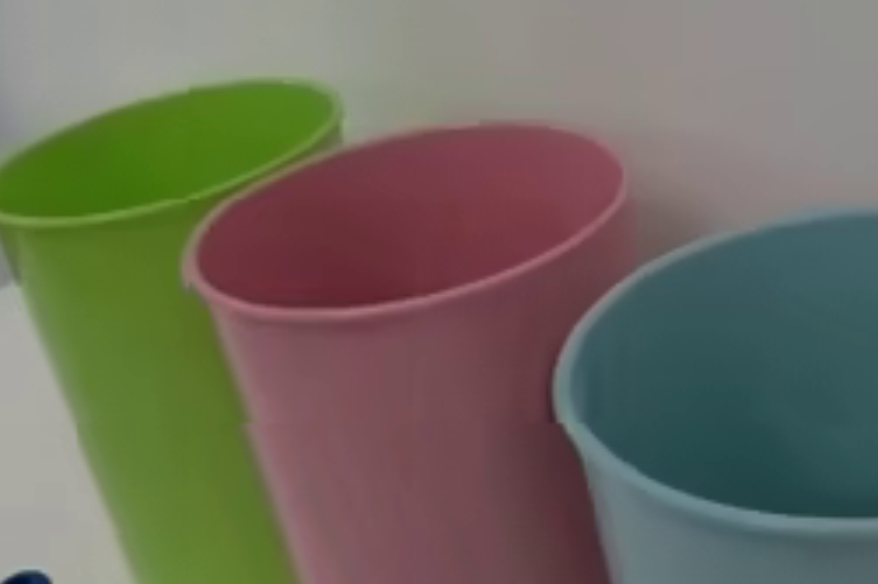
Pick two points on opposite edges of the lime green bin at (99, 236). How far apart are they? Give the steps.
Actual size ≈ 22.9 cm
Edge pixels: (130, 566), (163, 99)
Size in the image = √((163 − 130)² + (566 − 99)²) = 468 px
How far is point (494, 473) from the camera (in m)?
0.461
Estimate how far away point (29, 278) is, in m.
0.576
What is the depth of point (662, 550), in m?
0.327
